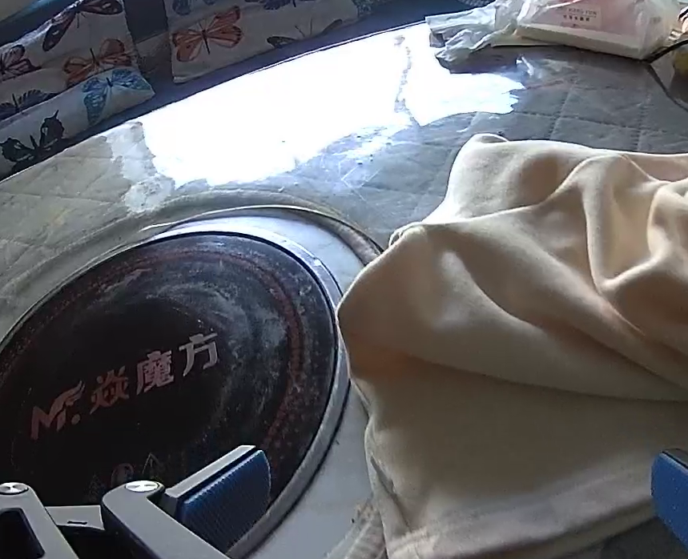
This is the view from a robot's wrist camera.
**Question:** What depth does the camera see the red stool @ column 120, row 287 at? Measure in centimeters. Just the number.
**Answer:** Not in the image

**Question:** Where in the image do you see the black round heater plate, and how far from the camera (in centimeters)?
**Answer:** column 154, row 379, 28.0 cm

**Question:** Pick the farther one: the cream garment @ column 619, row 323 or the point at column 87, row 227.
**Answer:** point at column 87, row 227

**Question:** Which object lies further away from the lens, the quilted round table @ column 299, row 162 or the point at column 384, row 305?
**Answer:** quilted round table @ column 299, row 162

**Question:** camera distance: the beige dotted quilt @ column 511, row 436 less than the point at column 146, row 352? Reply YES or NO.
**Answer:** No beige dotted quilt in this image

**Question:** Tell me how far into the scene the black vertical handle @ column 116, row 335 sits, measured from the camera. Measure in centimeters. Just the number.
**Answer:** No black vertical handle visible

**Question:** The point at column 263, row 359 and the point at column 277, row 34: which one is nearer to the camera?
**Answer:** point at column 263, row 359

